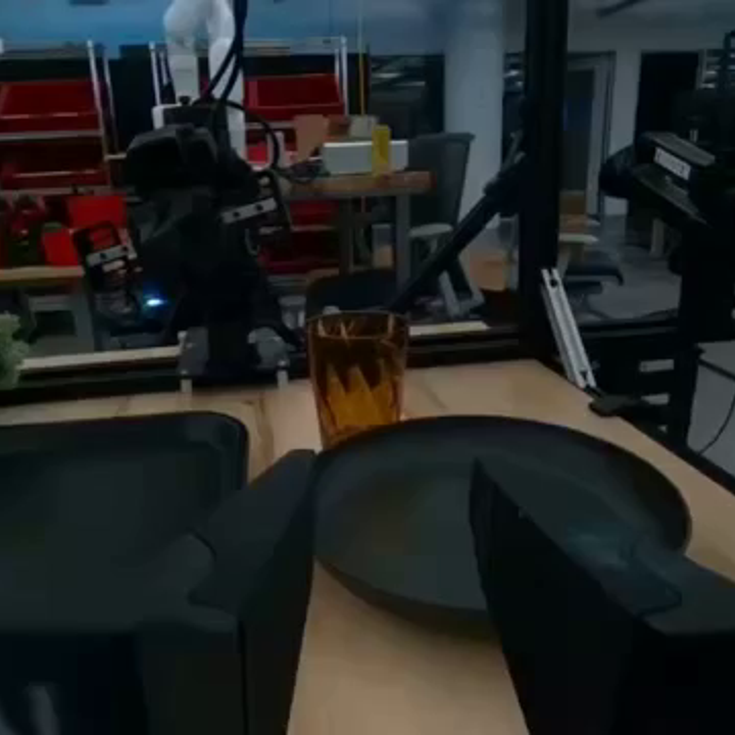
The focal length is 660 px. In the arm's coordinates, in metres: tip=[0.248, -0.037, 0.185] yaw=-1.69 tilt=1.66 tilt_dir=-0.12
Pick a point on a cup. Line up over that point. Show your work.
Cup: pixel (354, 399)
Going straight down, the gripper lands: below the picture
Error right in the picture ≈ -0.009 m
Error up in the picture ≈ 0.412 m
Picture right, in the arm's axes = (cos(yaw), sin(yaw)) = (cos(-1.69), sin(-1.69)) = (-0.119, -0.993)
Picture up, in the arm's axes = (-sin(yaw), cos(yaw)) = (0.993, -0.119)
Move = error right × picture right + error up × picture up = -0.009 × (-0.119, -0.993) + 0.412 × (0.993, -0.119) = (0.410, -0.040) m
New position = tip + move = (0.248, -0.037) + (0.410, -0.040) = (0.658, -0.077) m
Distance to move = √(0.410² + (-0.040)²) = 0.412 m
Lined up before the move (within 0.02 m)? 0.412 ≥ 0.02, so no
